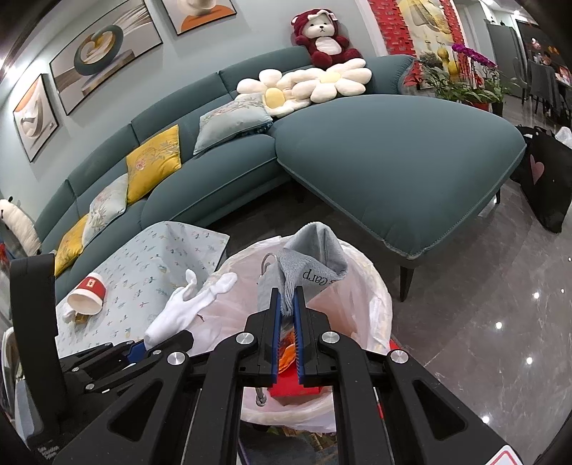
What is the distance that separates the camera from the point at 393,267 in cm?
66.9

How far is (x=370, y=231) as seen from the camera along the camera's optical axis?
0.412m

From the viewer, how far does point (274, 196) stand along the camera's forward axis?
4.193ft

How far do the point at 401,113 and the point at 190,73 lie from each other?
1463mm

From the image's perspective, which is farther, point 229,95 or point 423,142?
point 229,95

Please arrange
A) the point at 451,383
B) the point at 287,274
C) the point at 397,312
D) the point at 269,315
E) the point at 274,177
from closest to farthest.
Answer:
1. the point at 269,315
2. the point at 287,274
3. the point at 451,383
4. the point at 397,312
5. the point at 274,177

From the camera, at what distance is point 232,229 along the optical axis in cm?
118.1

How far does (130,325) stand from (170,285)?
0.323ft

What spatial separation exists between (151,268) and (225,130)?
86.2cm

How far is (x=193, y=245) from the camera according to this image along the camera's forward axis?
1.631 feet

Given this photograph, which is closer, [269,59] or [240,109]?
[240,109]

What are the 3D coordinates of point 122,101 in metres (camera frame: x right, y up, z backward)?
(-1.210, 1.014, -1.031)

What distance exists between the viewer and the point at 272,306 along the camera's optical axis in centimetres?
10.2

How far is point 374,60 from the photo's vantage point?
3.082 feet

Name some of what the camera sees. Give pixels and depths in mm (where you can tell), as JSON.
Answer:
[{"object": "black bag", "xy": [547, 179]}, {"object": "bin", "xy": [290, 390], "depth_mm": 293}, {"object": "grey sock", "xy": [315, 261], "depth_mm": 126}]

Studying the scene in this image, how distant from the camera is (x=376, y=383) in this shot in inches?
2.46

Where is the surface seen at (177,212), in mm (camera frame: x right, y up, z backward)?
(-459, 118, -843)

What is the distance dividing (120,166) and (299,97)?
1.252 metres
